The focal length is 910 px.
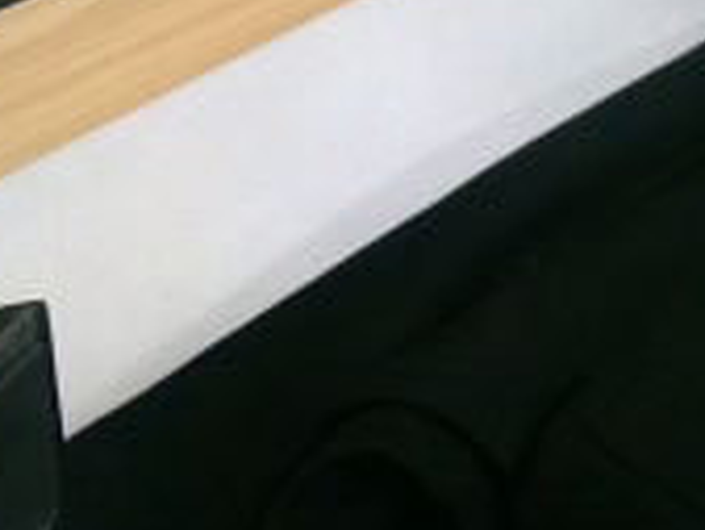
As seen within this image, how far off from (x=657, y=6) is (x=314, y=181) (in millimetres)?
163

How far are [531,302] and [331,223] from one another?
70 mm

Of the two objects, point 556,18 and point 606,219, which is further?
point 556,18

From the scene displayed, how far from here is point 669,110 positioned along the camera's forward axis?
288 mm

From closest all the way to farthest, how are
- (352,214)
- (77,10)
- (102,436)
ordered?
1. (102,436)
2. (352,214)
3. (77,10)

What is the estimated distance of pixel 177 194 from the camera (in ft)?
0.923

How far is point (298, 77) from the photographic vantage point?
1.032 feet

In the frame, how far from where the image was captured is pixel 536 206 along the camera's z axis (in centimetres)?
25.7

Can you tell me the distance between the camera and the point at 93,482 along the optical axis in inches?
8.61

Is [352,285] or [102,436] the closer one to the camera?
[102,436]

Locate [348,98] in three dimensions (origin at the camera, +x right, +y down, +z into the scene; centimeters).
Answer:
(-0.1, -5.7, 31.0)

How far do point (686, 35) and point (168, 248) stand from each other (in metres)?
0.210

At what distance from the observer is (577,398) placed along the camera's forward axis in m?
0.240

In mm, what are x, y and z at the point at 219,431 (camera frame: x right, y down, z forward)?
(-32, 41, 226)

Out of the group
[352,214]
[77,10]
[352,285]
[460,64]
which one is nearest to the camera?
[352,285]

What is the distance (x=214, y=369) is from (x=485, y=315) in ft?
0.231

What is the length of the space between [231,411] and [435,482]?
5.5 centimetres

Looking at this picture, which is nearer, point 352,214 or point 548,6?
point 352,214

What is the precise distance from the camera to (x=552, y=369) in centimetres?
24.0

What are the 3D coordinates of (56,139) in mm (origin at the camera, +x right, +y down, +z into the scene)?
(-102, -44, 324)

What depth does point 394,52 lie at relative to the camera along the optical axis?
324mm

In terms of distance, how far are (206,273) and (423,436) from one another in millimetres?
87

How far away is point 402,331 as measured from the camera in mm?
239
